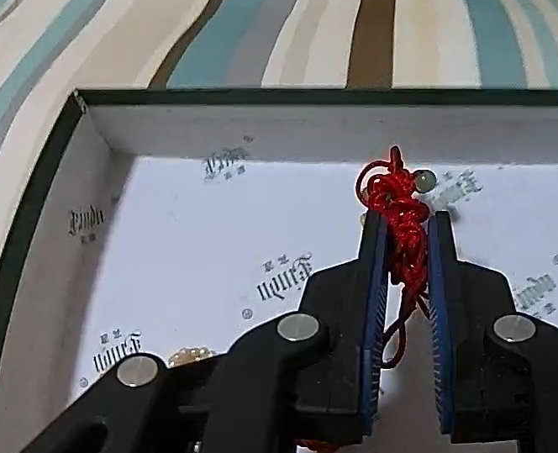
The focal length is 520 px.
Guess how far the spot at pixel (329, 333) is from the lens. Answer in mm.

89 millimetres.

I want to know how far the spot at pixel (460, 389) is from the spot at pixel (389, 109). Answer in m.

0.096 metres

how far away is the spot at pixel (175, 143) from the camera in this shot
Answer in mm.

That's 181 millimetres.

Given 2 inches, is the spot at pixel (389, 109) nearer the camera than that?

No.

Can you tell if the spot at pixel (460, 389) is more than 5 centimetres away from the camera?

Yes.

